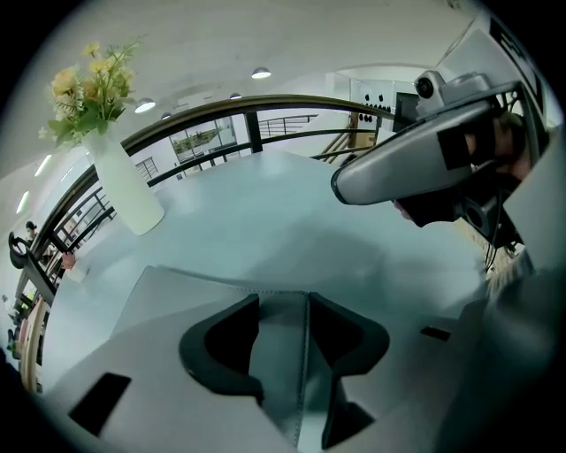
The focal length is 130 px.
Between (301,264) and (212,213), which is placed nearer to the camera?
(301,264)

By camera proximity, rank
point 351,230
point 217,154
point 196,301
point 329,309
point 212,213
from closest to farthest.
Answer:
point 329,309 < point 196,301 < point 351,230 < point 212,213 < point 217,154

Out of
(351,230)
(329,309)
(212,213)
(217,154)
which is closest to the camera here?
(329,309)

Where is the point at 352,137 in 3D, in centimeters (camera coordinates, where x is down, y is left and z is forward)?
(-222.9, -169.7, 270.0)

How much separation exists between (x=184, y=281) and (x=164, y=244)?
115 mm

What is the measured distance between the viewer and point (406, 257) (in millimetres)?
128

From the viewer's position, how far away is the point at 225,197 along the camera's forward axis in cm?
27.1

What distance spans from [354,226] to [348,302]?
107 mm

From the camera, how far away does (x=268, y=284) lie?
0.412 ft

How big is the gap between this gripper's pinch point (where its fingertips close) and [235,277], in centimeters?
6.4

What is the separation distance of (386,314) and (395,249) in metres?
0.085

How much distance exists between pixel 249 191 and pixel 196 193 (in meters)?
0.163

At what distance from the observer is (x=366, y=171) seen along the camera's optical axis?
63 mm

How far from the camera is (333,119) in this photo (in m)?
2.243

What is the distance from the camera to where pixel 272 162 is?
42.8cm

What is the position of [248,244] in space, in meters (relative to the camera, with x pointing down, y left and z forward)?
(0.022, 0.045, 0.169)

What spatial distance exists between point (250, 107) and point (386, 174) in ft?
2.418

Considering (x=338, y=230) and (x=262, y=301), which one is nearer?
(x=262, y=301)

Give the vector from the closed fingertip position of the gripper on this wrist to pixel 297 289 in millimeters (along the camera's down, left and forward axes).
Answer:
(6, -5, 10)

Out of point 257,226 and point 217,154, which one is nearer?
point 257,226

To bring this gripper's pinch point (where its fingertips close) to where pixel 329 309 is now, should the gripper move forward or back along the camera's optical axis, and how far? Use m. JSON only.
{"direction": "back", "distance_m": 0.041}

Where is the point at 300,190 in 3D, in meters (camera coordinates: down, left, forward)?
(-0.075, -0.034, 0.260)

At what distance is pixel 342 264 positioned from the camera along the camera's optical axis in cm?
13.5

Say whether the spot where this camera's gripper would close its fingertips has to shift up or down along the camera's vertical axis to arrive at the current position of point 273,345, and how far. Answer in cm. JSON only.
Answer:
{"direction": "down", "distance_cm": 3.6}

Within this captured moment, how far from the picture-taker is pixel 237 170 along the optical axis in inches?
15.90

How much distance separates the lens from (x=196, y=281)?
12.5 cm

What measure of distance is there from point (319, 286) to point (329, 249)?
0.047 m
